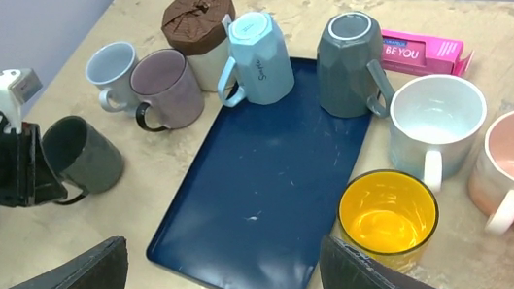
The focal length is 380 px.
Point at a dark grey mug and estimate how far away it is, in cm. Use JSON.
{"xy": [352, 78], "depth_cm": 45.3}
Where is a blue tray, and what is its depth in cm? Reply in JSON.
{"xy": [251, 212], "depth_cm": 49.3}
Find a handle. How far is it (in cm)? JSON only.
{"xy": [499, 222], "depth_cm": 32.9}
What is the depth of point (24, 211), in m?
0.623
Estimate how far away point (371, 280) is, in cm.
9.6
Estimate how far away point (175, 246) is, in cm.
50.4
